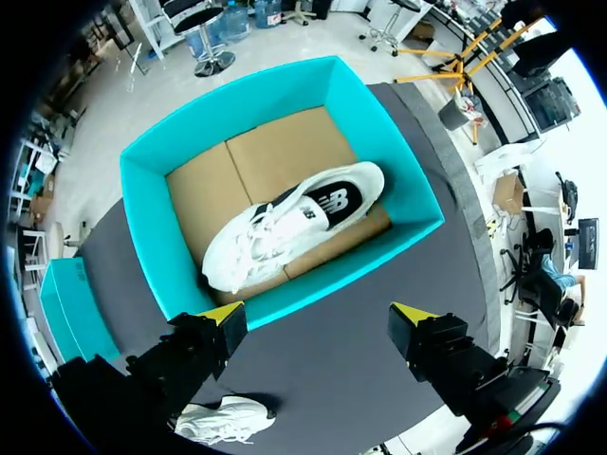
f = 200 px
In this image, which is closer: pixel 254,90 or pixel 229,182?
pixel 254,90

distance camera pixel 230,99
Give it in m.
around 0.218 m

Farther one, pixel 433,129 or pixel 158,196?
pixel 433,129

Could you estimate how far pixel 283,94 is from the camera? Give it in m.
around 0.265 m

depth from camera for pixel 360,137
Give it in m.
around 0.305 m

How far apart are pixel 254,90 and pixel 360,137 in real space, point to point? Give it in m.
around 0.189 m

